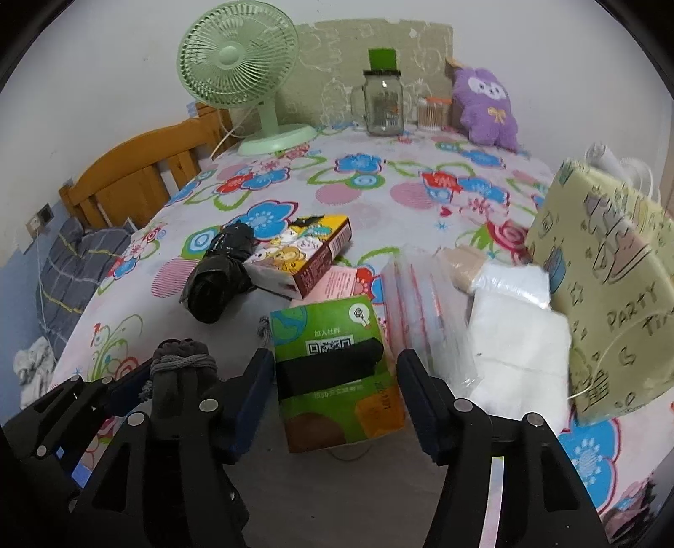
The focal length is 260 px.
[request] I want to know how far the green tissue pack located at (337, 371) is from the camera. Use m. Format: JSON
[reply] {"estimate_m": 0.110}
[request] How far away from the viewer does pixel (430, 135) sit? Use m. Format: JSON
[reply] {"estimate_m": 0.438}
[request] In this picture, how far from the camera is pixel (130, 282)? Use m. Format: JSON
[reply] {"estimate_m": 0.226}
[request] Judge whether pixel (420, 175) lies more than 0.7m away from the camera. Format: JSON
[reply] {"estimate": false}
